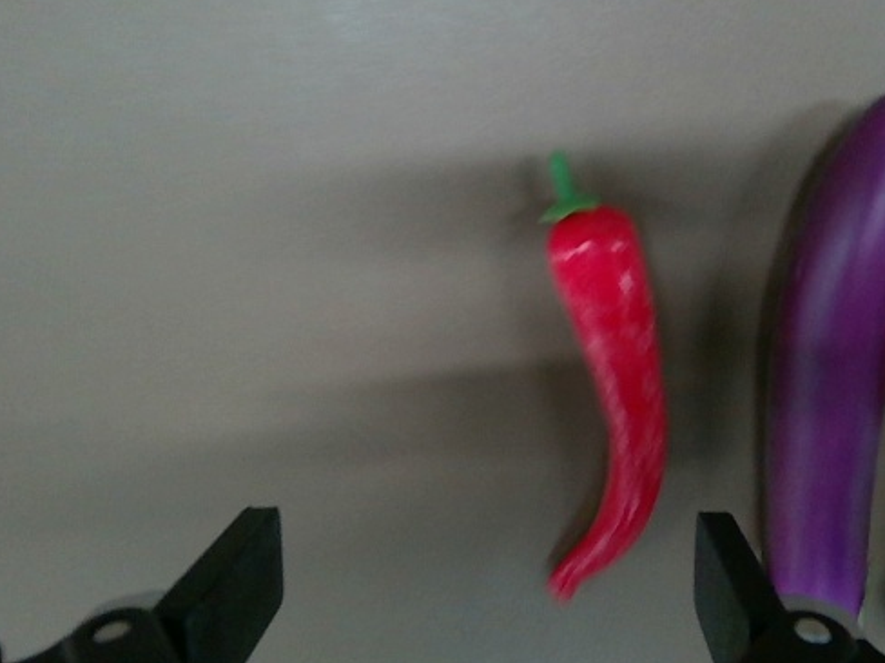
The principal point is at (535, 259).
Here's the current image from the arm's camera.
Question: Report the 3D vector pointing from the gripper's fingertips to the eggplant. Axes: x right, y down, z forward. Units: cm.
Answer: (11.7, -7.9, 6.0)

